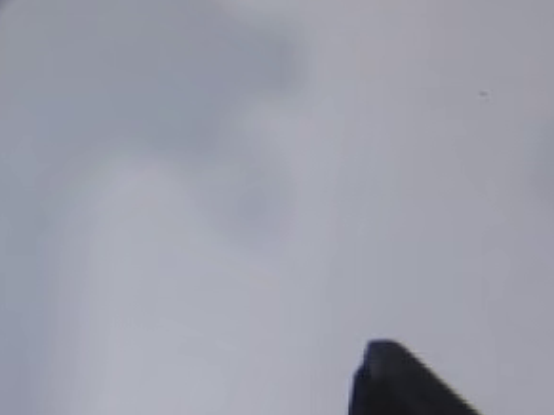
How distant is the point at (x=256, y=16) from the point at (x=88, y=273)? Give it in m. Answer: 0.103 metres
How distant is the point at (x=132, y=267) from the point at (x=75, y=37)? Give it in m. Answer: 0.080 metres
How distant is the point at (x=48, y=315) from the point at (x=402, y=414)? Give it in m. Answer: 0.223 metres
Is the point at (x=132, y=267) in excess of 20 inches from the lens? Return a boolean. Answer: false
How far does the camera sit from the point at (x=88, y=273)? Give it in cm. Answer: 30.7 centimetres
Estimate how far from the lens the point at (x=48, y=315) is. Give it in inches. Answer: 12.0 inches
